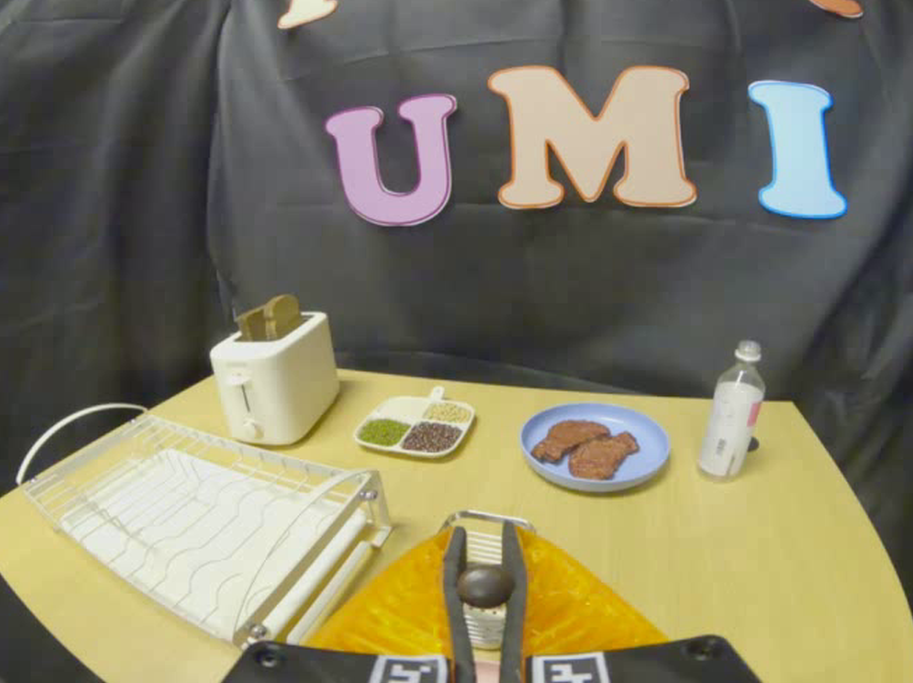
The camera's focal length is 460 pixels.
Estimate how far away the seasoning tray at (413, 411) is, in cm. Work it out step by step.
True size ≈ 17.6 cm
Edge pixels: (361, 421), (474, 421)
Size in the image = 474 − 361 = 113 px
Distance from the camera = focal length × true size / size in the image = 460 × 17.6 / 113 = 71.6 cm
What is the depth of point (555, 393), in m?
0.79
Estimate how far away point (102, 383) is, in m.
0.74
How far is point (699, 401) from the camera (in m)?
0.72
